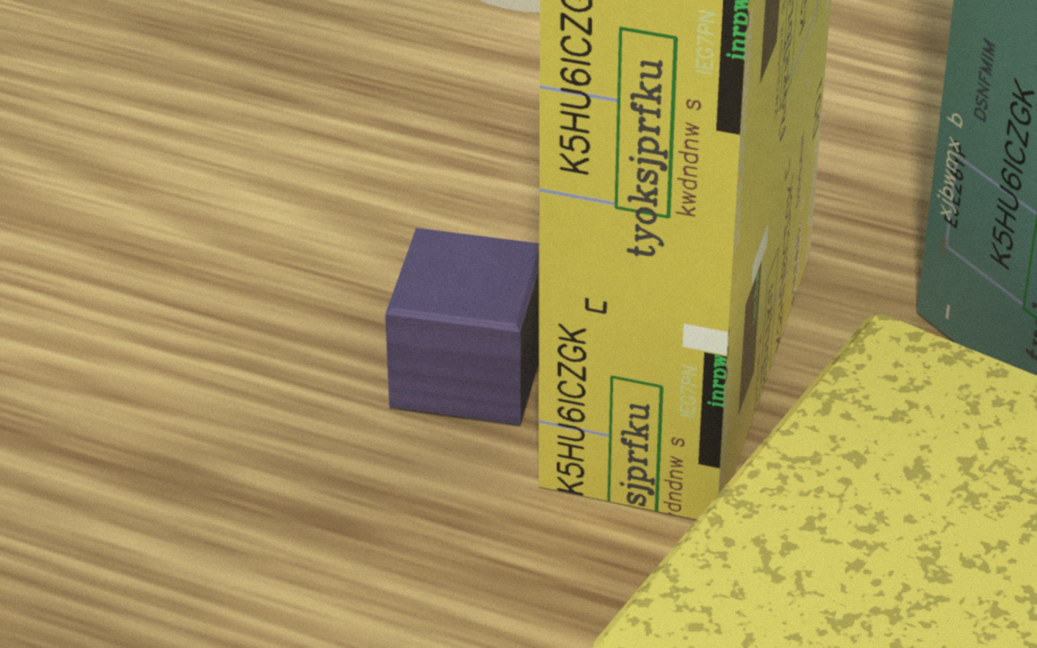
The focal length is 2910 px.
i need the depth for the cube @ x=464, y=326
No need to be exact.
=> 23 inches.
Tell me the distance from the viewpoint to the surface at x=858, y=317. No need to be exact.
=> 24 inches.
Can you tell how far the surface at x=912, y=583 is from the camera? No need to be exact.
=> 20 inches.
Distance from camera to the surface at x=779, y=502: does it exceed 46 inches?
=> No.
